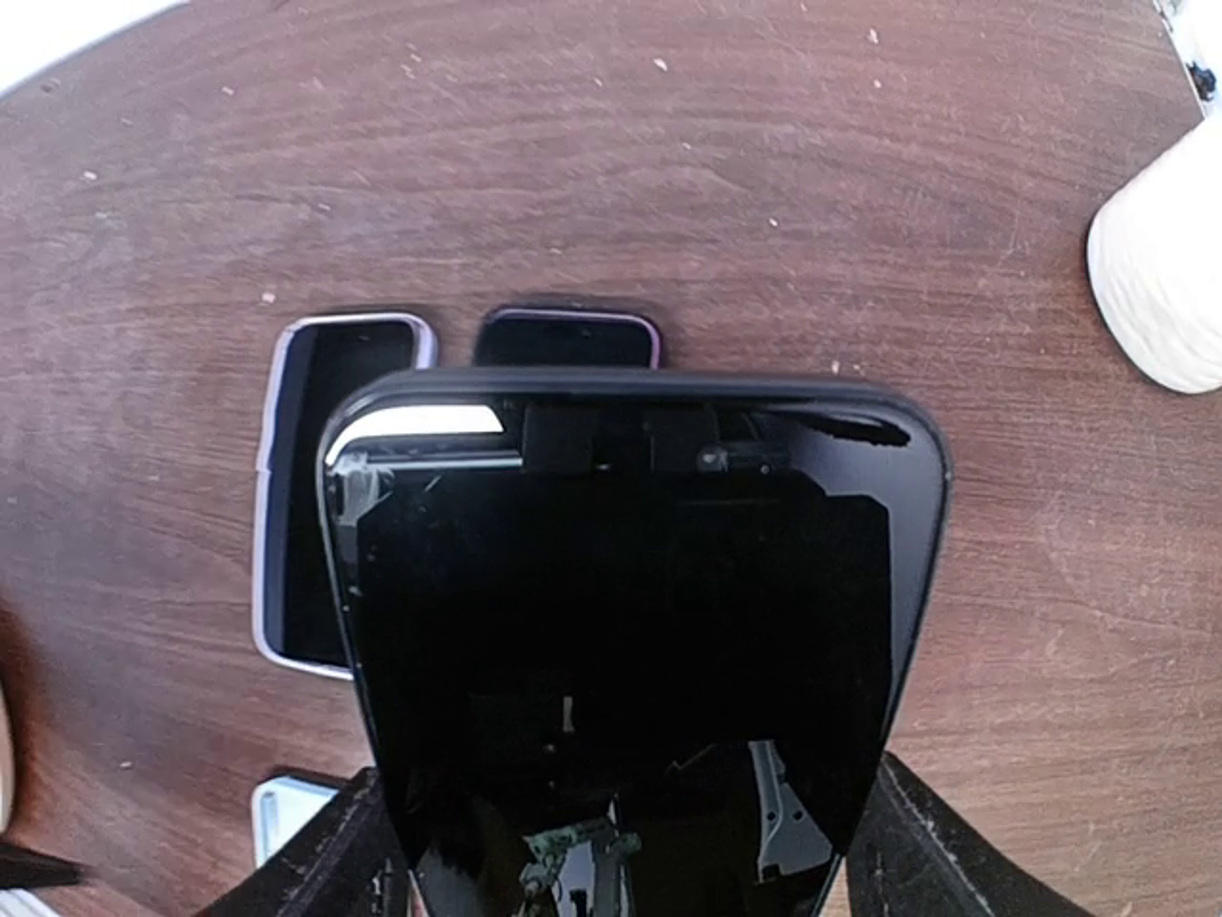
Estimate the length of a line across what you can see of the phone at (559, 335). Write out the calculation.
Real size ≈ 7.1 cm
Endpoints: (480, 335), (659, 337)
Size in the image = √((659 − 480)² + (337 − 335)²) = 179 px
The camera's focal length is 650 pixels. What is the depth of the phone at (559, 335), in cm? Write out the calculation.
Depth = focal length × real size ÷ size in the image = 650 × 7.1 ÷ 179 = 25.8 cm
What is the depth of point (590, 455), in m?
0.071
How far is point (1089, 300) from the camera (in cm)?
23.2
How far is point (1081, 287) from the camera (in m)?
0.233
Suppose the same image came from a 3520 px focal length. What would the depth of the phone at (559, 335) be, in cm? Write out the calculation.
Depth = focal length × real size ÷ size in the image = 3520 × 7.1 ÷ 179 = 139.6 cm
